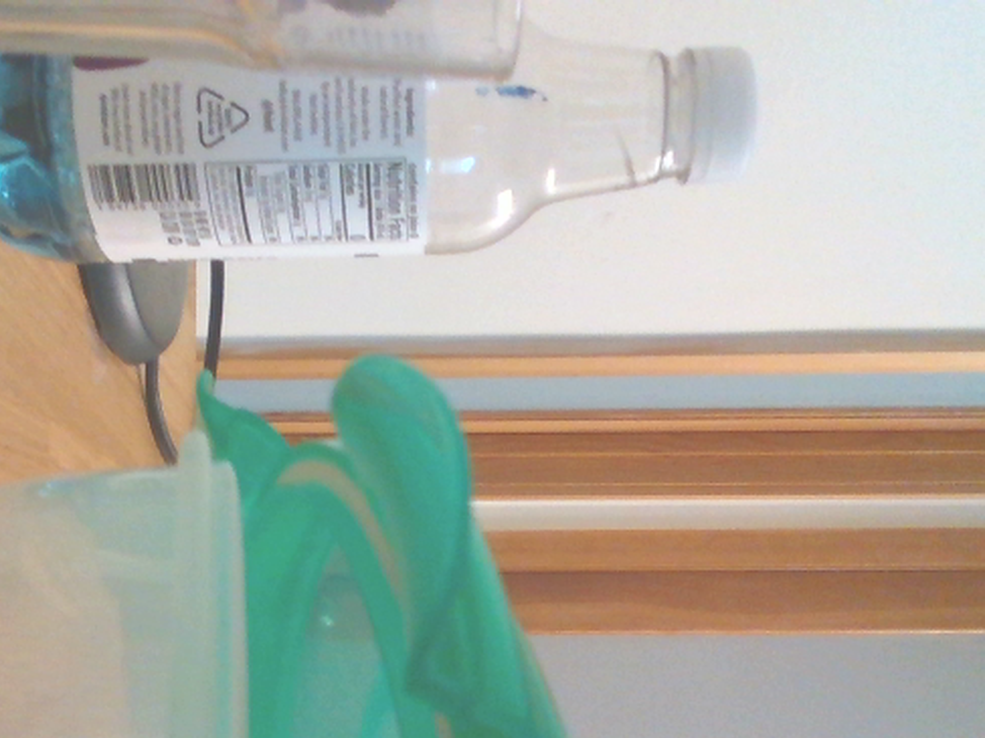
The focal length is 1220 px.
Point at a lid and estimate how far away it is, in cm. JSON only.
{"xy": [723, 69], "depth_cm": 30.6}
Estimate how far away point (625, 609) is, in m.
2.40
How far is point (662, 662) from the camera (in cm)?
238.4
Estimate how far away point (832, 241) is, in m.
0.91
